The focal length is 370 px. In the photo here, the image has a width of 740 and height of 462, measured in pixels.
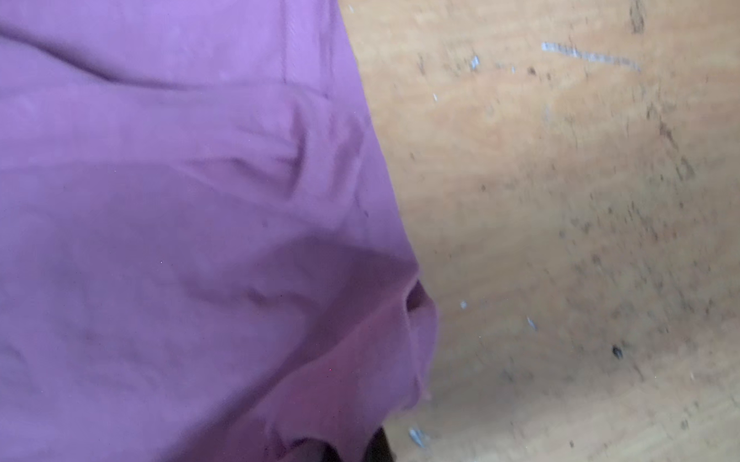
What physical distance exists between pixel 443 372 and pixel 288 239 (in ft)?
0.30

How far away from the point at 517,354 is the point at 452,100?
130 millimetres

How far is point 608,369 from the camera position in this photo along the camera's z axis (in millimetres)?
191

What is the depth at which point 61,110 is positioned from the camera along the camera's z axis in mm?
154

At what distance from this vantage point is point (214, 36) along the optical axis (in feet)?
0.61

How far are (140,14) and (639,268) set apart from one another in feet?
0.94

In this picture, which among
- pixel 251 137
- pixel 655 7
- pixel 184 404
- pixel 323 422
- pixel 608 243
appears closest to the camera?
pixel 323 422

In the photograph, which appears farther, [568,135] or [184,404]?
[568,135]

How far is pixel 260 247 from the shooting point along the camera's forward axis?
0.17 meters

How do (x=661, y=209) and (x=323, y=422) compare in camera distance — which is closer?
(x=323, y=422)

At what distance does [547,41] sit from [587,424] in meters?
0.20

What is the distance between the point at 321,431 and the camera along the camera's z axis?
8.9 cm

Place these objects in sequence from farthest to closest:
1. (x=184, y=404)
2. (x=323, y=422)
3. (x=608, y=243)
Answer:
1. (x=608, y=243)
2. (x=184, y=404)
3. (x=323, y=422)

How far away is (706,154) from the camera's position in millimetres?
241

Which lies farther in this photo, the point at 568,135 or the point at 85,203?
the point at 568,135

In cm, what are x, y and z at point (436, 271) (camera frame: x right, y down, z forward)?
(3.2, 1.9, 18.6)

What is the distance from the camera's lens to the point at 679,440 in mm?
188

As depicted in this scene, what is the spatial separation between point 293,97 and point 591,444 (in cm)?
20.8

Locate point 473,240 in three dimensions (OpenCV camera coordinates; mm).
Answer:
(52, 5, 194)

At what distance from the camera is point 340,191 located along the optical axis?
0.589 ft

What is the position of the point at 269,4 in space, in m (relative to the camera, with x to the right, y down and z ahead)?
(-0.054, -0.111, 0.193)

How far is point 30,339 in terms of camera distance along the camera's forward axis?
138 millimetres

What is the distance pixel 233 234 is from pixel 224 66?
83mm
